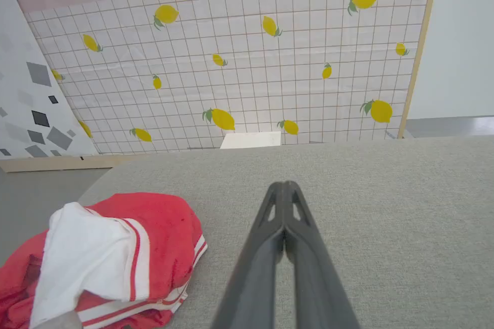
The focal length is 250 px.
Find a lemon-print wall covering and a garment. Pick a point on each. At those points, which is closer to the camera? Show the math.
Lemon-print wall covering: pixel (185, 72), depth ≈ 83.0 cm
Garment: pixel (124, 244), depth ≈ 19.2 cm
Depths: 19.2 < 83.0
Closer to the camera: garment
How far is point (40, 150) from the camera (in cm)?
103.8
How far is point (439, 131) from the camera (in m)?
1.12
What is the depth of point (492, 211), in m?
0.27
